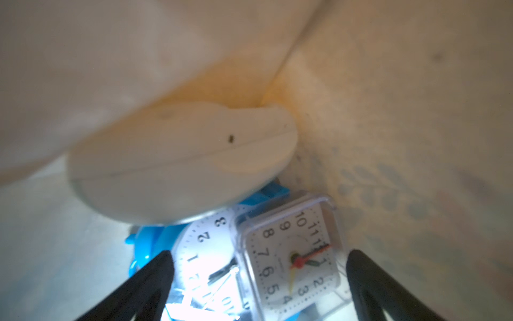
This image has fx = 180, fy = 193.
> what sideways direction should the blue clock near (x=151, y=240) move in to be centred in the image horizontally?
right
> Is the gripper's fingertip position short of the square alarm clock near (x=288, y=258) after moving 2.1 cm forward? Yes or no?
No
> Consider the square alarm clock near (x=288, y=258). Is the blue clock near (x=151, y=240) to its right or its left in the image?
left
